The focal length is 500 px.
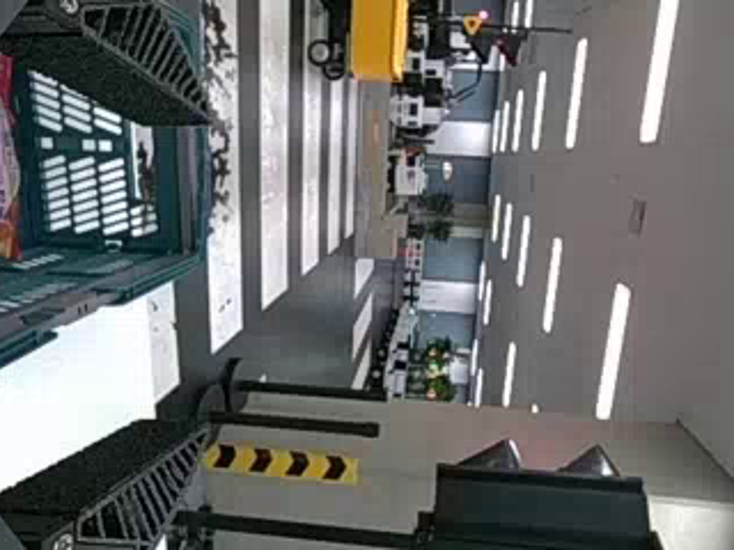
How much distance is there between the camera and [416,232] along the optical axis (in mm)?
13670

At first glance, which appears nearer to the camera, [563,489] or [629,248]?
[563,489]

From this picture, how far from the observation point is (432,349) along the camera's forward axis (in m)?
10.981

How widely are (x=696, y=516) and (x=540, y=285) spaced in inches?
197.41

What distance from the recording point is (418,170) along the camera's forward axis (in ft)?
29.877

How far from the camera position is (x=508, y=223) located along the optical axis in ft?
33.821

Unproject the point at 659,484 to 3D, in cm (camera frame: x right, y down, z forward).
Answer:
(143.4, 103.2, 233.5)

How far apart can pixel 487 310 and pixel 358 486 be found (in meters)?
9.975

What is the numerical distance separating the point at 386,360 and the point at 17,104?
931.6cm

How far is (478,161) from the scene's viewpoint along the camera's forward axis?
13174 millimetres

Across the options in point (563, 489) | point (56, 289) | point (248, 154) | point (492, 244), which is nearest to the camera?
point (56, 289)

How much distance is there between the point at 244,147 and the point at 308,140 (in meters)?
1.287

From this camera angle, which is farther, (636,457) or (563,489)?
(636,457)

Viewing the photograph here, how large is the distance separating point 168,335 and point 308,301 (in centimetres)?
233.7

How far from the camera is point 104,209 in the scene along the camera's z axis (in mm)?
454

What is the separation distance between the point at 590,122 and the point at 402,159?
4059 millimetres

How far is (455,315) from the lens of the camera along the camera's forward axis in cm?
1394.7

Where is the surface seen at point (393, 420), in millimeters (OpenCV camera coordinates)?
(161, 861, 2937)

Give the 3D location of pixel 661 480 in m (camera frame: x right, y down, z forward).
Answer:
(1.471, 1.027, 2.375)

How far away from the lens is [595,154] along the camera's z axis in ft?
16.300

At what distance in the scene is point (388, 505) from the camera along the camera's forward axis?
2.485 metres

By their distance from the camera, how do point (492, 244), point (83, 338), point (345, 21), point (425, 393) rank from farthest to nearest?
point (492, 244)
point (425, 393)
point (345, 21)
point (83, 338)

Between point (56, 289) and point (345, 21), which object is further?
point (345, 21)
